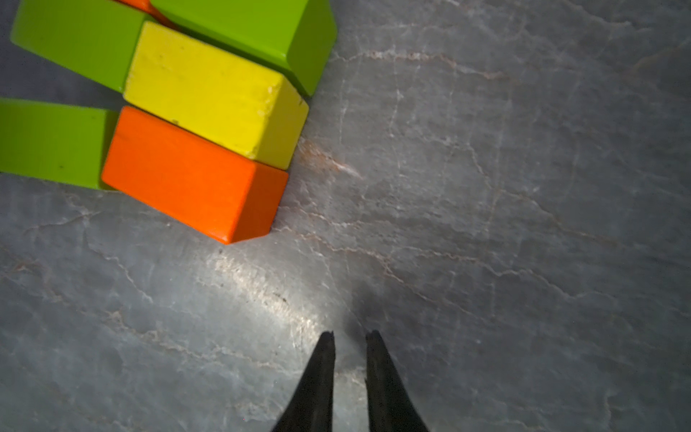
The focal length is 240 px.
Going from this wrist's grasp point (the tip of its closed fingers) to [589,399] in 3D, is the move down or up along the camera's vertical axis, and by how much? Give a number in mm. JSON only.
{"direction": "down", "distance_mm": 19}

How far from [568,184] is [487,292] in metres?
0.052

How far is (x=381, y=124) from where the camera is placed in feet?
0.353

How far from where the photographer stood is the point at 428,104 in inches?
4.13

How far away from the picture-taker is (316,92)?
0.366 feet

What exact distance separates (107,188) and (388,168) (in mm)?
116

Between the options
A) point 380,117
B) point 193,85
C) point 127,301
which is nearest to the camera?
point 193,85

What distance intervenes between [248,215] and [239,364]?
7.5 centimetres

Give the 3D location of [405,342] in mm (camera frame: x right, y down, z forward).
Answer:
(26, 54, 106)

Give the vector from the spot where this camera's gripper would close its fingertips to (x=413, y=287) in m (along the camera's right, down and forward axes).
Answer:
(0.029, -0.020, 0.010)

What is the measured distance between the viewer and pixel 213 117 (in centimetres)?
8.6

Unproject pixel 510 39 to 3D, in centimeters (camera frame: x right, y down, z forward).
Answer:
(6.8, -6.6, 10.0)

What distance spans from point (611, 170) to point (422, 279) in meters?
0.083

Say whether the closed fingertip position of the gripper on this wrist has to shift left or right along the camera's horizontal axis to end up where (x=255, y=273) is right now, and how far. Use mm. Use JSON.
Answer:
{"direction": "left", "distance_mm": 44}

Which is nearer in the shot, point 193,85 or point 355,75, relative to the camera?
point 193,85

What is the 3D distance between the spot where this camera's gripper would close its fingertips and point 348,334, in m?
0.015

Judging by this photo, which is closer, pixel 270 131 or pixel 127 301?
pixel 270 131

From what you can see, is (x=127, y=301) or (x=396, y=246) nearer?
(x=396, y=246)

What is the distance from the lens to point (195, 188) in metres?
0.088

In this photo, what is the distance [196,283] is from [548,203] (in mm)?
163

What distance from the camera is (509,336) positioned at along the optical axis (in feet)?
0.328

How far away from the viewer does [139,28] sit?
3.59 inches

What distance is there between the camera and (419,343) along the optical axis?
0.345 feet

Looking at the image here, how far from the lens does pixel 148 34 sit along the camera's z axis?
0.090 meters

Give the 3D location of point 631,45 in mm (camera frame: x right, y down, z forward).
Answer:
(111, -60, 94)

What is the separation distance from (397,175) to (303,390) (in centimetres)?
8.0

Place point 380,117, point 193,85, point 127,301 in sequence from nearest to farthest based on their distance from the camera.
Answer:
point 193,85, point 380,117, point 127,301
